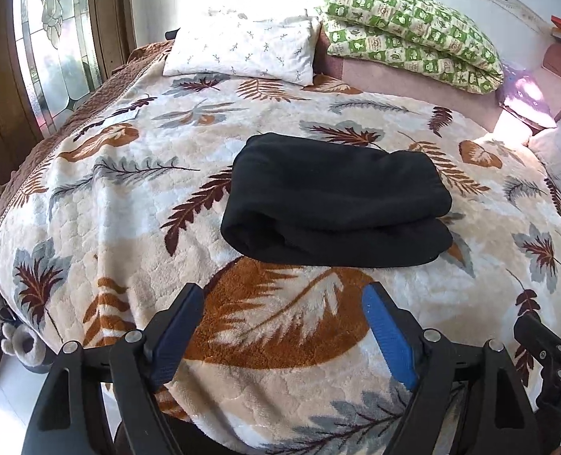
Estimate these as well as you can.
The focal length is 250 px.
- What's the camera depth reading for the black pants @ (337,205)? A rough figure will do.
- approximately 7 in
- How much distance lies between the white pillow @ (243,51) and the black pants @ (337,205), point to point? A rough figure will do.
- approximately 19 in
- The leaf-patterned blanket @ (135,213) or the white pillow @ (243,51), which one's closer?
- the leaf-patterned blanket
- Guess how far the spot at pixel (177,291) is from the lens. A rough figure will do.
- approximately 7 in
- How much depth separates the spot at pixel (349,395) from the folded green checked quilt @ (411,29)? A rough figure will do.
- approximately 8 in
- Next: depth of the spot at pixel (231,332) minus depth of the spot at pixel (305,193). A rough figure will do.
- approximately -1 in
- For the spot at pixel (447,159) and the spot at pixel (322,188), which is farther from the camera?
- the spot at pixel (447,159)
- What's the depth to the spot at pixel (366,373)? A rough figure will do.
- approximately 6 in
